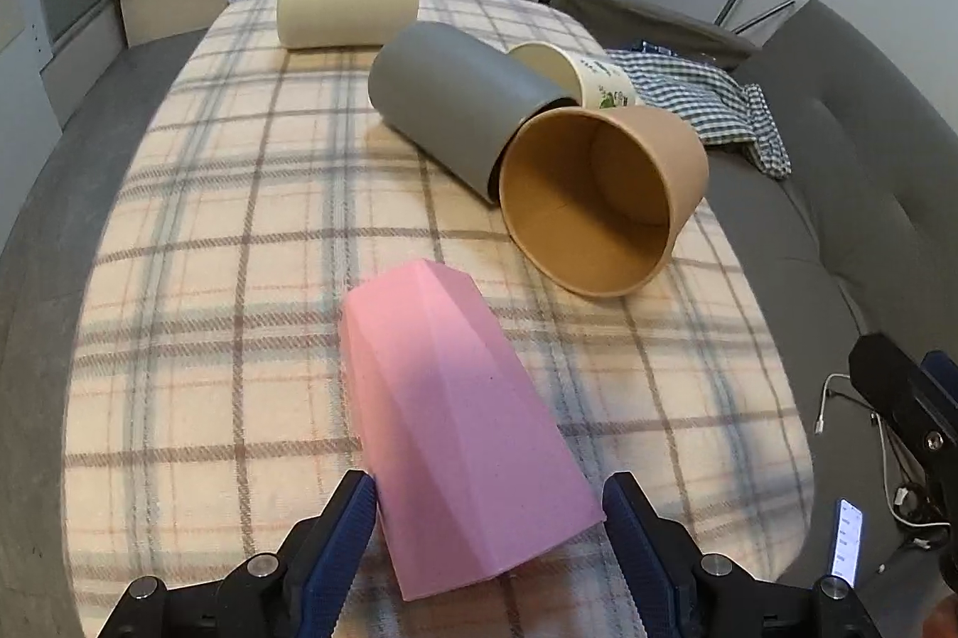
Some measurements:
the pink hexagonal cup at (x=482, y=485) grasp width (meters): 0.052
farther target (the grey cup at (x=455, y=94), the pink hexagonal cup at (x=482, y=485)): grey cup
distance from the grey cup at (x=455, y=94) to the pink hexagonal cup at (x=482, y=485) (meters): 0.174
